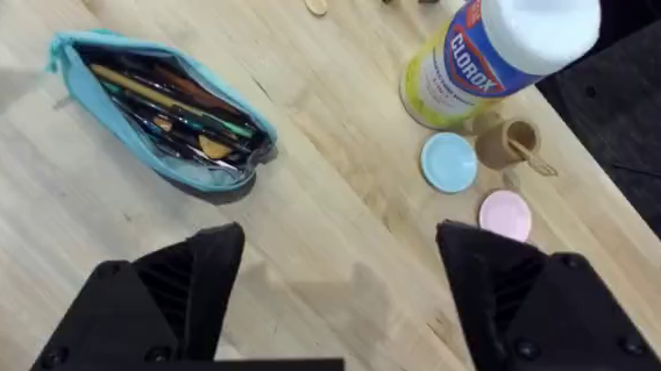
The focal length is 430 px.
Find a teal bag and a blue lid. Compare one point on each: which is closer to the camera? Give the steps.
Teal bag: pixel (210, 179), depth ≈ 41.6 cm
Blue lid: pixel (447, 155), depth ≈ 55.6 cm
Comparison: 41.6 < 55.6
Closer to the camera: teal bag
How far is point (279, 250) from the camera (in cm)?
49.7
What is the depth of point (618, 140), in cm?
181.3
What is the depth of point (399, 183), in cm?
54.6
